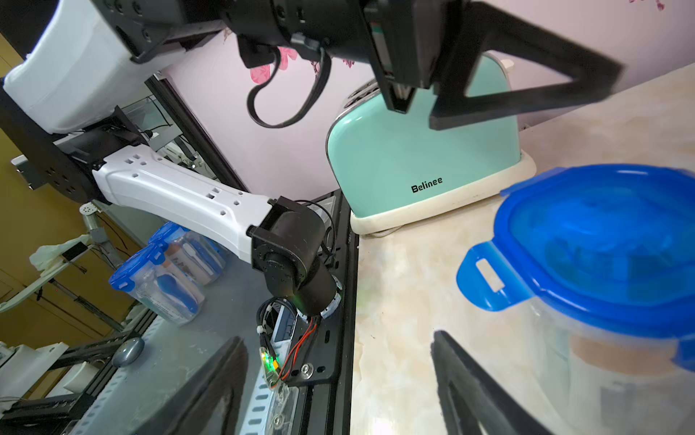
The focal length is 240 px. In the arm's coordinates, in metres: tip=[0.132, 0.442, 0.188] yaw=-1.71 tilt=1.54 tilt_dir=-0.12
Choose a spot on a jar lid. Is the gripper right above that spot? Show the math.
Jar lid: at (601, 241)
Where the gripper would land: below the picture
Gap right in the picture ≈ 0.116 m
Gap up in the picture ≈ 0.030 m
Picture right, in the arm's axes = (cos(yaw), sin(yaw)) = (cos(-1.71), sin(-1.71)) = (-0.139, -0.990)
Picture up, in the arm's axes = (-sin(yaw), cos(yaw)) = (0.990, -0.139)
Move = gap right × picture right + gap up × picture up = 0.116 × (-0.139, -0.990) + 0.030 × (0.990, -0.139) = (0.014, -0.119) m
Target = tip + move = (0.132, 0.442) + (0.014, -0.119) = (0.146, 0.323) m
Distance to move = √(0.014² + (-0.119)²) = 0.120 m
Lined up (within 0.02 m)? 0.120 ≥ 0.02, so no
